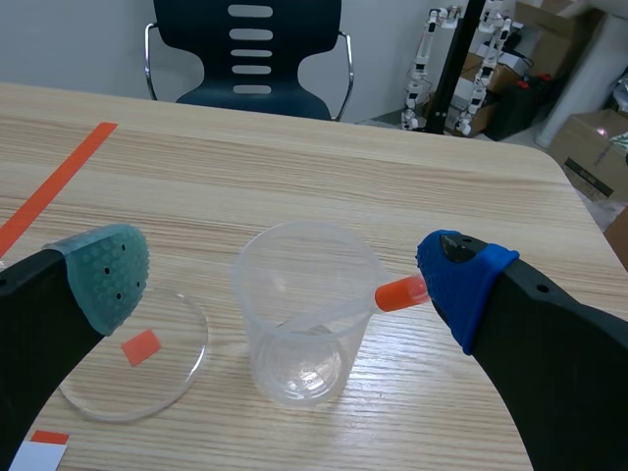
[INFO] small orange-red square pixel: (x=141, y=343)
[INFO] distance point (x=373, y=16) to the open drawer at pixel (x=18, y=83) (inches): no open drawer visible
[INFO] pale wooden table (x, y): (x=294, y=167)
